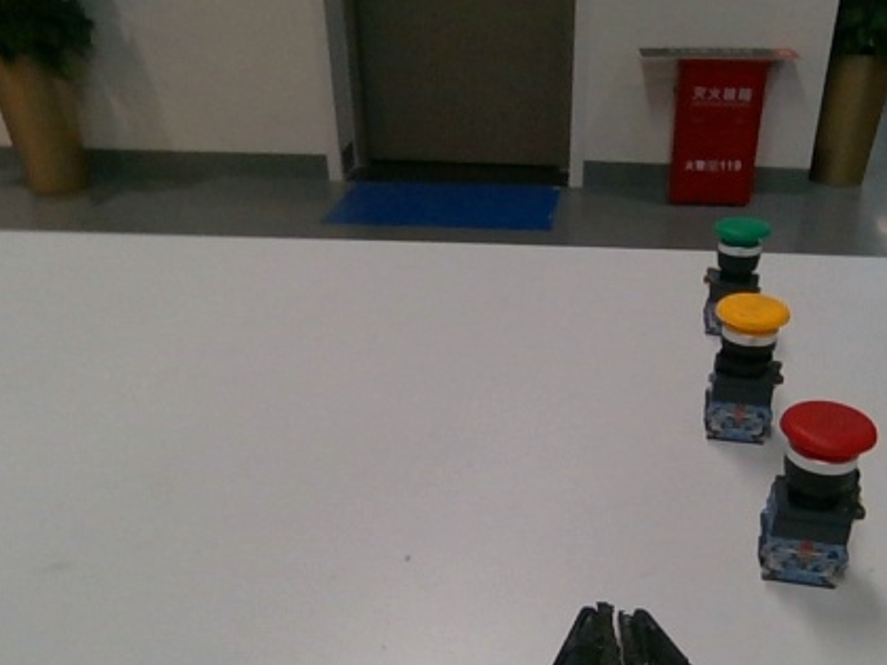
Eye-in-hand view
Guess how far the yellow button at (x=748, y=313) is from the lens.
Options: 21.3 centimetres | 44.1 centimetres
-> 44.1 centimetres
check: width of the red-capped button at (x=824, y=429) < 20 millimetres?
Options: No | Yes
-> No
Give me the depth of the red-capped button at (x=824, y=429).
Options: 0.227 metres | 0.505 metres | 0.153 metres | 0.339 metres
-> 0.339 metres
